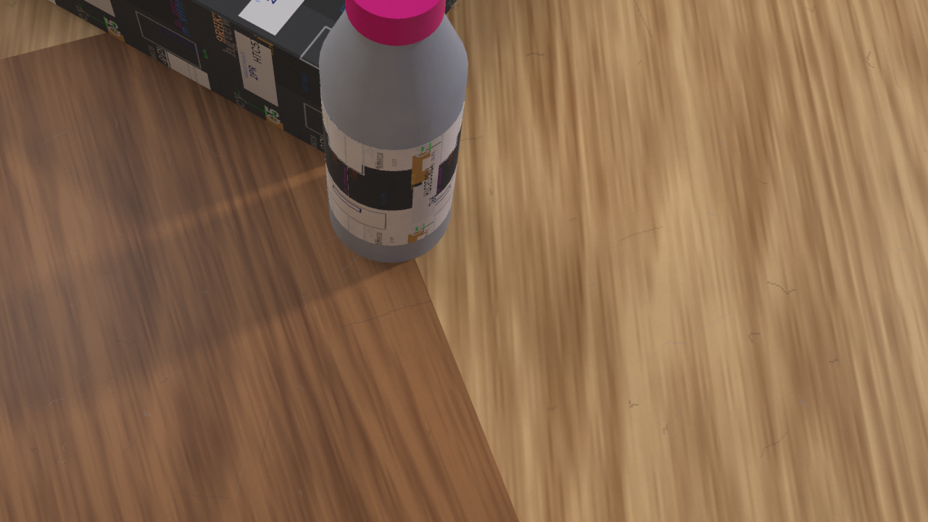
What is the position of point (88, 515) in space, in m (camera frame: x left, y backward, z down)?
(0.130, -0.416, 0.088)

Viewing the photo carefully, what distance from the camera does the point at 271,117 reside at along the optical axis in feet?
1.590

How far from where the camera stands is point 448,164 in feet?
1.375

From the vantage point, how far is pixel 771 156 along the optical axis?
0.500 metres

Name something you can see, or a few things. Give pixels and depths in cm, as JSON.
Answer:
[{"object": "bottle", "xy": [391, 125], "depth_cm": 37.8}]

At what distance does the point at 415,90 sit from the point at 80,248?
0.546ft

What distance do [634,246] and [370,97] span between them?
5.89 inches

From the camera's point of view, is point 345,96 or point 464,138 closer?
point 345,96

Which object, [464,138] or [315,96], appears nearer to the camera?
[315,96]

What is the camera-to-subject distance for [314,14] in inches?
17.40

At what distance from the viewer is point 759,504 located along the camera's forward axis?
435mm

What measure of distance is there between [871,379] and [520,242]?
0.144m

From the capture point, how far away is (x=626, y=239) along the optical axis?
1.569 ft

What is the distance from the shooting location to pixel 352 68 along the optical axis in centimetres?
36.8

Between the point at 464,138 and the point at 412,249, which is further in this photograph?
the point at 464,138

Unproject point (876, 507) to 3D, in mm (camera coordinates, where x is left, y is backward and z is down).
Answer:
(-150, -437, 89)

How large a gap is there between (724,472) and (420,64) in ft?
0.621

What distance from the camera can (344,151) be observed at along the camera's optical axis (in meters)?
0.402
